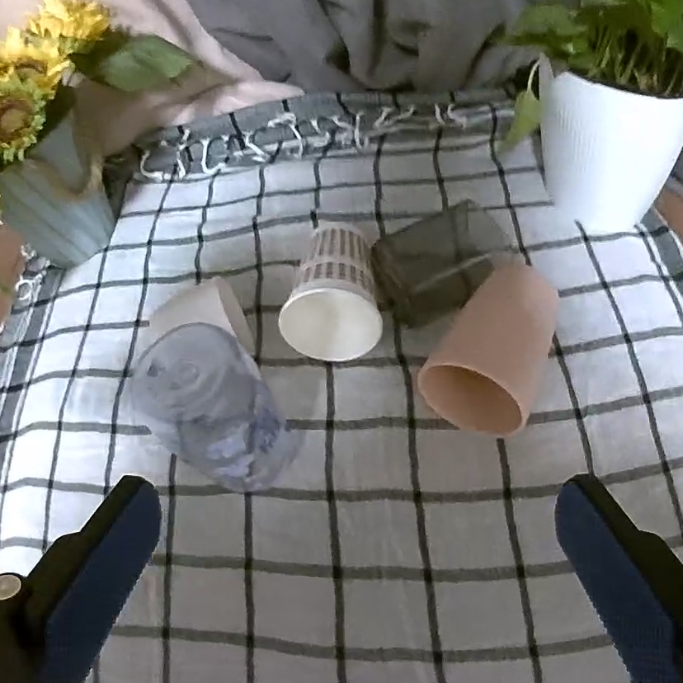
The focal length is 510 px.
If every pixel's x were replaced by width minus x, which side would the white potted plant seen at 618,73 land on, right or left?
A) left B) right
A
If a box is put right beside the white potted plant on its left-hand side in the picture, is it horizontally closer to the white cup seen at 329,318 than the white potted plant is?
A) no B) yes
B
If the camera were level and pointing due north, would the pink cup seen at 484,401 be toward the west or east?
A) east B) west
A
